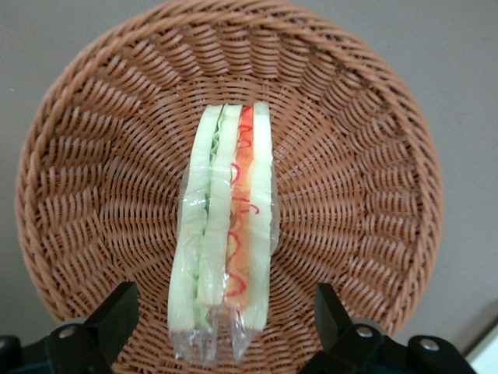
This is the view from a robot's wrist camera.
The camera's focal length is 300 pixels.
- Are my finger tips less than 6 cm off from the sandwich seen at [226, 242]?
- Yes
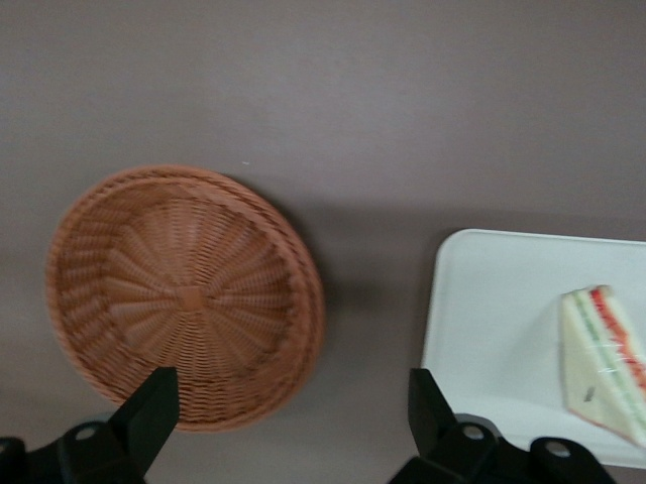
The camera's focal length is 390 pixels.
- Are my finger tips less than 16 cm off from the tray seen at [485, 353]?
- No
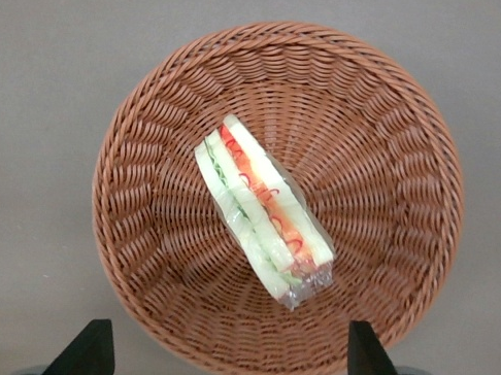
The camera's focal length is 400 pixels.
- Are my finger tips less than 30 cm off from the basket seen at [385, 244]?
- Yes
